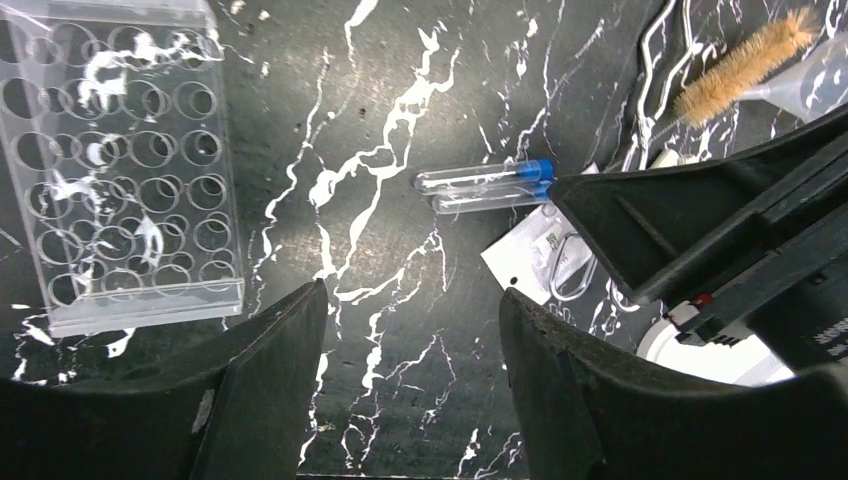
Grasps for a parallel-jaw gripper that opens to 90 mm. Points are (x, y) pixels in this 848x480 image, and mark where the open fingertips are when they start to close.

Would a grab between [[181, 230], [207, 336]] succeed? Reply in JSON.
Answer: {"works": true}

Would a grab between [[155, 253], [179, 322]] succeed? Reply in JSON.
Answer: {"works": true}

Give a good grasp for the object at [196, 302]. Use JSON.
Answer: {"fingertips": [[154, 233], [179, 340]]}

